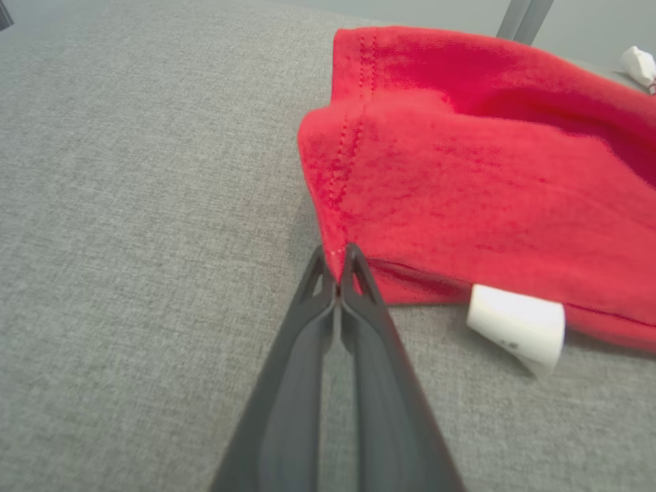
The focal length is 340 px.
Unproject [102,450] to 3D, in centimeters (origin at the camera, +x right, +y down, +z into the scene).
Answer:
(-6.0, 5.5, 8.8)

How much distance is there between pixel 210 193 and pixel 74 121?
0.088 m

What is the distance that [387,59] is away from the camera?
13.4 centimetres

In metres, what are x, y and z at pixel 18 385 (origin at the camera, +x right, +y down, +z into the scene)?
(-0.090, 0.041, 0.093)

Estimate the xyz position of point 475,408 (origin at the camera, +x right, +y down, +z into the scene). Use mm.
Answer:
(44, 48, 99)

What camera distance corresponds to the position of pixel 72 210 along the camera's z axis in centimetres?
12.7

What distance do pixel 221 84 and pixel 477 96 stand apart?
13.4 cm

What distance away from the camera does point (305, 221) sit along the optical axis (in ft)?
0.428

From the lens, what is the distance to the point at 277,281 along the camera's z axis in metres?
0.116

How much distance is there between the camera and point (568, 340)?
112 millimetres

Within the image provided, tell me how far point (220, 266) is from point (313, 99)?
0.367ft

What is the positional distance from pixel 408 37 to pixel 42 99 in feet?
0.615

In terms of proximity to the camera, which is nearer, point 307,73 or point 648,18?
point 307,73

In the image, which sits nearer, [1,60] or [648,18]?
[1,60]

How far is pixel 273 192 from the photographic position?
13.8 cm

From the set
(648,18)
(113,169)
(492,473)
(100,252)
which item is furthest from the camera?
(648,18)

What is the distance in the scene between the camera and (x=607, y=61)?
55.0cm

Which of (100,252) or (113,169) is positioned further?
(113,169)

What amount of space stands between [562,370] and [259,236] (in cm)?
11.2

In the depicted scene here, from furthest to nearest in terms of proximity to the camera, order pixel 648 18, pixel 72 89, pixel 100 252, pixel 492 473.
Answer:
pixel 648 18, pixel 72 89, pixel 100 252, pixel 492 473

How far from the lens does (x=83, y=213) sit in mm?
126

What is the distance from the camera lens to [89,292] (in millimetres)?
109

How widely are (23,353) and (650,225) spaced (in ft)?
0.695
